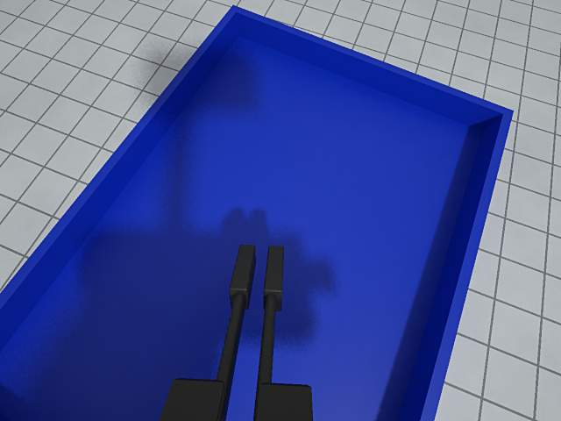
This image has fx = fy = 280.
Please tell me the depth of the tray at pixel <263, 174> as seen from the camera. Tell me briefly.

It's roughly 17.4 cm from the lens.

I need to know if the spot at <443, 225> is closer than 30 cm to the camera. Write 1 for yes and 0 for no.

1

camera to the spot at <467, 350> distance pls
Tell me briefly.

Its depth is about 14.6 cm.

Can you tell if the spot at <520, 196> is more than 40 cm away from the camera? Write 1 for yes and 0 for no.

0

Along the viewing direction, how far away is the spot at <500, 50>? Tell me briefly.

Depth: 21.8 cm.

Could you estimate how far the spot at <320, 159> is from the camera? Tell me briefly.

The camera is 17.9 cm from the spot at <320, 159>.

Camera distance of the spot at <504, 139>? Tell me briefly.

That's 16.5 cm.

Depth reading at the spot at <506, 305>? Tell me briefly.

The depth is 15.4 cm.

